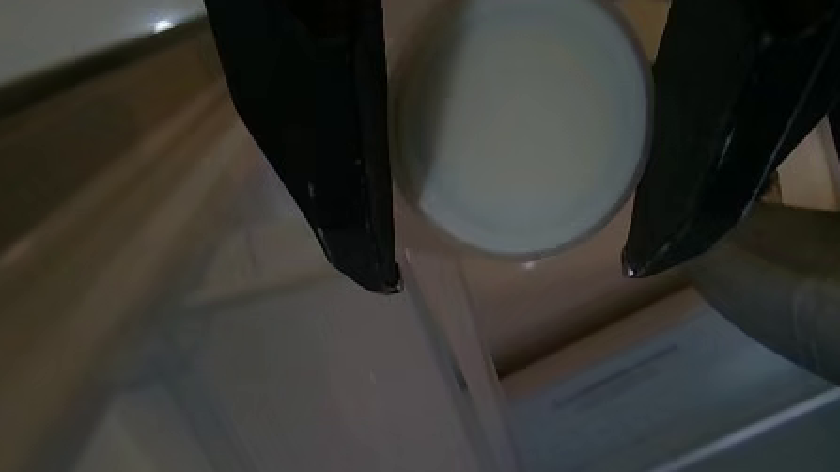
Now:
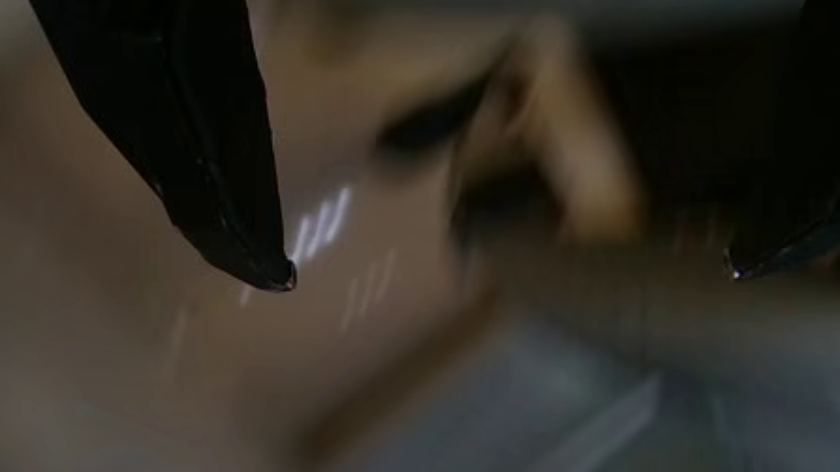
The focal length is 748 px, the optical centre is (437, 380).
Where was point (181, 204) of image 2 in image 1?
on the gripper
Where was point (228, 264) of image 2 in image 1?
on the gripper
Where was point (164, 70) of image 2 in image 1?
on the gripper
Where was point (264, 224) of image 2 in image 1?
on the gripper
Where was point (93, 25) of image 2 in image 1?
on the gripper
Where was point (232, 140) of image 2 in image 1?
on the gripper
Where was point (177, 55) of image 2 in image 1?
on the gripper
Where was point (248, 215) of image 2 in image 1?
on the gripper
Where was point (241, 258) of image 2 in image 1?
on the gripper
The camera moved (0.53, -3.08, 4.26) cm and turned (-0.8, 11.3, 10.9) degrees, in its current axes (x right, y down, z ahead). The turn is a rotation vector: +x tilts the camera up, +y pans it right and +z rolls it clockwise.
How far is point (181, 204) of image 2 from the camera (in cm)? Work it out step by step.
In image 1: it moves with the camera, so can't triangulate
Depth by eye ~ 8.5 cm
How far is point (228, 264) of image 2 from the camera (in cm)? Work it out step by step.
In image 1: it moves with the camera, so can't triangulate
Depth by eye ~ 9.8 cm
